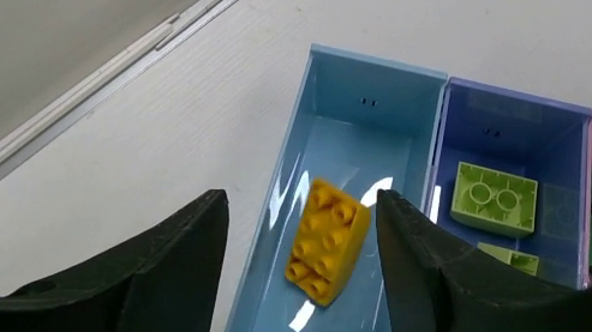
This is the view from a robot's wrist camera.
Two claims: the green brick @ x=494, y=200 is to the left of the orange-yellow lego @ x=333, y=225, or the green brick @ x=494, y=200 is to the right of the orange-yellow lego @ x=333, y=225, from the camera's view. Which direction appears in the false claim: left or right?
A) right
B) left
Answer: B
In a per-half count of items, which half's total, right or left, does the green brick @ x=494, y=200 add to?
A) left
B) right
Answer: B
